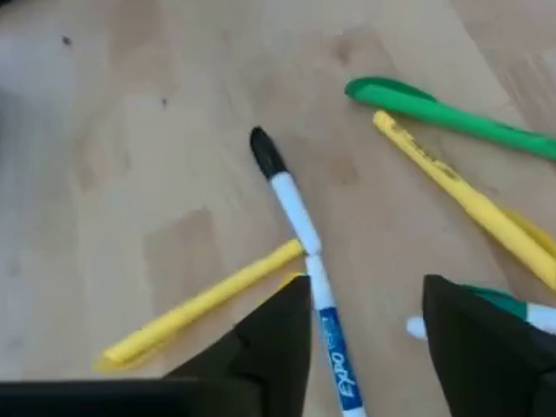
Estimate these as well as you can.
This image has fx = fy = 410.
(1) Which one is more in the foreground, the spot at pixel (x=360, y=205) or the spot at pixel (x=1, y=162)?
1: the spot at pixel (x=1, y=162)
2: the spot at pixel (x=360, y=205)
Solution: 2
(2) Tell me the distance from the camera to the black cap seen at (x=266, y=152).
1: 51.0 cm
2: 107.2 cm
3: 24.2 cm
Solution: 3
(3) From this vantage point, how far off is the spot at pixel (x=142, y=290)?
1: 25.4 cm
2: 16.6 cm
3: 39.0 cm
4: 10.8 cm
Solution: 1
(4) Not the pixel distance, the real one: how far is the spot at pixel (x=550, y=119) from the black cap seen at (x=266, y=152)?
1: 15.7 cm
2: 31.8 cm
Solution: 1
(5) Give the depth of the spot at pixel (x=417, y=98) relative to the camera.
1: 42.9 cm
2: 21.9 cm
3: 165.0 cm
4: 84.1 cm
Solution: 2
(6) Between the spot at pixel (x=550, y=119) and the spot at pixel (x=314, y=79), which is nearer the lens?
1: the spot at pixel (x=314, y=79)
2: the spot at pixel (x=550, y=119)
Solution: 2
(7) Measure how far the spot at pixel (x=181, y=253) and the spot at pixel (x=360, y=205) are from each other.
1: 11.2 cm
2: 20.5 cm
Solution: 1
